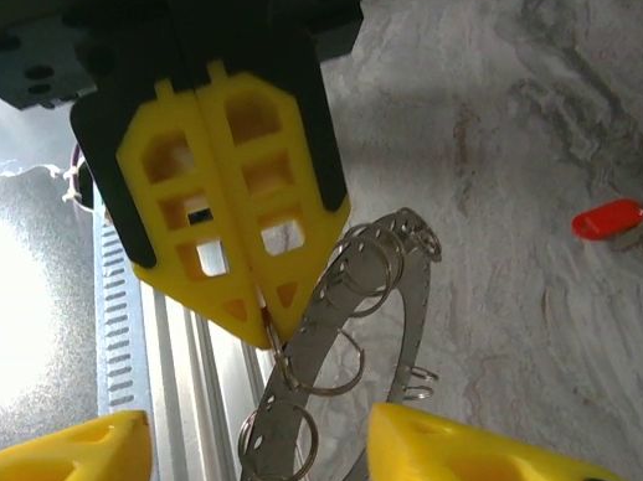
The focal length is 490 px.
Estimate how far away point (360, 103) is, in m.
0.454
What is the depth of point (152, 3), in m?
0.096
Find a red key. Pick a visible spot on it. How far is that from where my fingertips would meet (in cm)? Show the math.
Where the fingertips would meet: pixel (260, 430), depth ≈ 9.3 cm
Red key: pixel (618, 216), depth ≈ 33.1 cm
Ahead = object depth − fingertip depth = 33.1 − 9.3 = 23.8 cm
Right of the fingertips ≈ 25.0 cm
Down from the fingertips ≈ -5.7 cm
Total distance = √(ahead² + right² + down²) = √(23.8² + 25.0² + (-5.7)²) = 35.0 cm
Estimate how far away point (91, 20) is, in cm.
9.7
